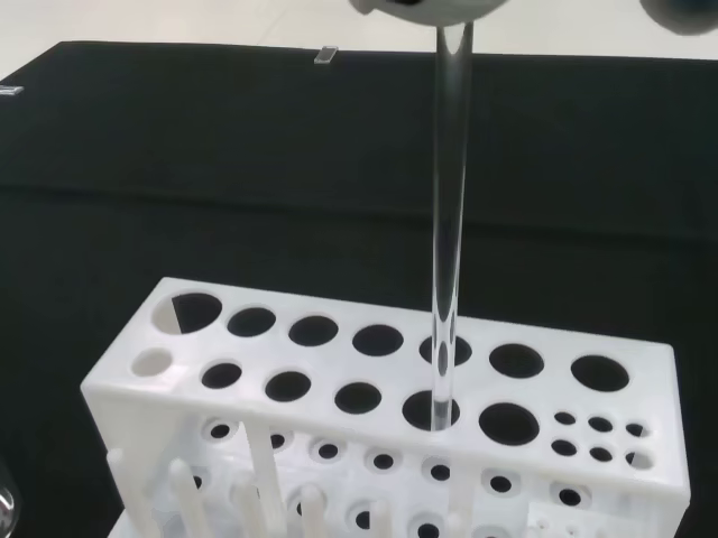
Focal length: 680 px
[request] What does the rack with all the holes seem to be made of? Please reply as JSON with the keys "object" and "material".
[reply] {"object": "rack with holes", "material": "plastic"}
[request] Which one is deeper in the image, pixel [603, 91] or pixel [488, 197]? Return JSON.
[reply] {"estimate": "pixel [603, 91]"}
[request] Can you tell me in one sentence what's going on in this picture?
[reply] A clear, slender tube hangs down from the top of the view, with its lower end at one of the holes in a white rack standing on a black surface.
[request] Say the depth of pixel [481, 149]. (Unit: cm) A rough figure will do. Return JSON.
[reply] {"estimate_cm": 60}
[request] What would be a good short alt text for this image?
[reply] A transparent tube lined up with a hole in a white test tube rack against a black background.
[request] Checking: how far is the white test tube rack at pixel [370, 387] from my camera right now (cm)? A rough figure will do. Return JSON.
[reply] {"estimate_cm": 27}
